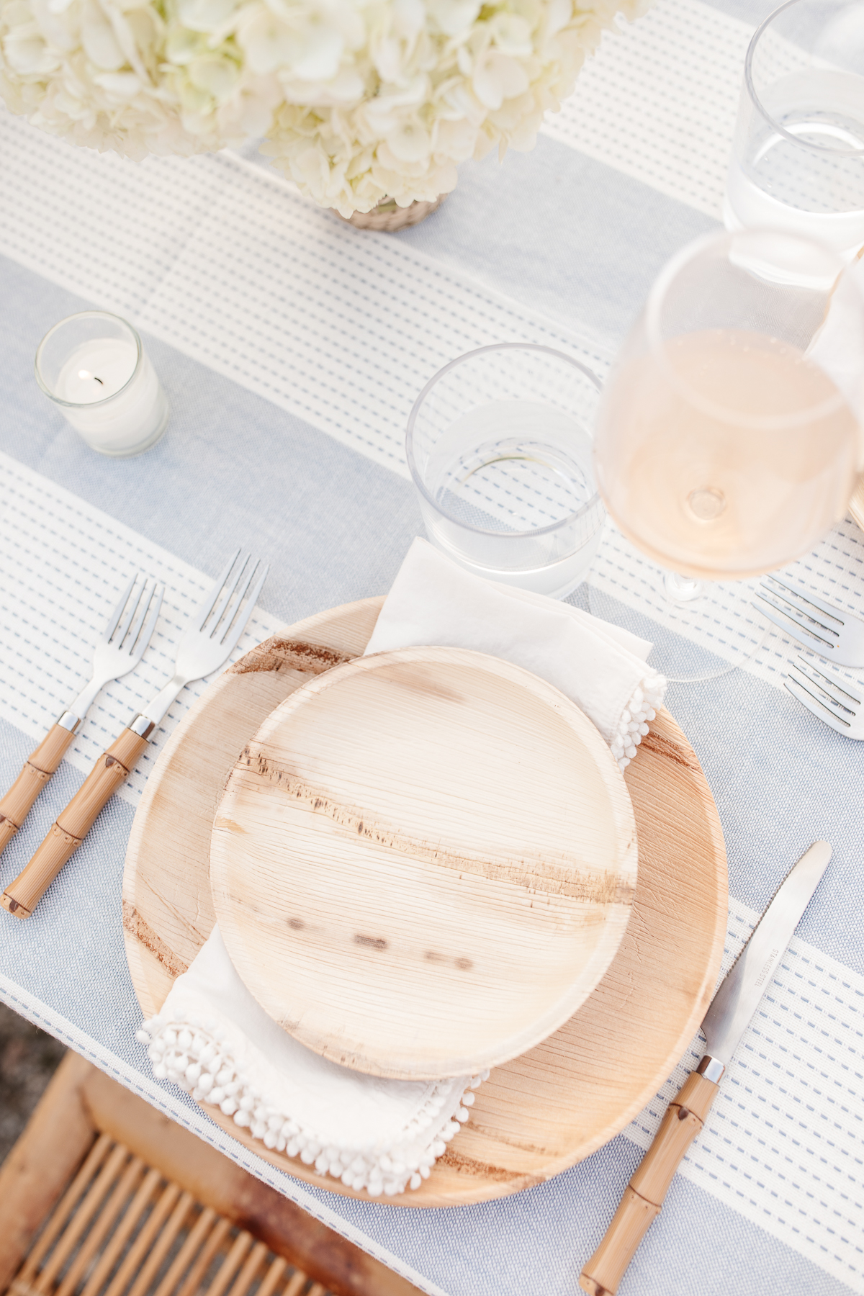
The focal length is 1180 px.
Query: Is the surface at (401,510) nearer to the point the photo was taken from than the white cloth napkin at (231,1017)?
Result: no
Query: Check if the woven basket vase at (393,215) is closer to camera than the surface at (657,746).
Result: no
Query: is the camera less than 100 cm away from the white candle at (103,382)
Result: yes
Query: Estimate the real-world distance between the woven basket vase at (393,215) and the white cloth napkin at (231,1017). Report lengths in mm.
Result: about 374 mm
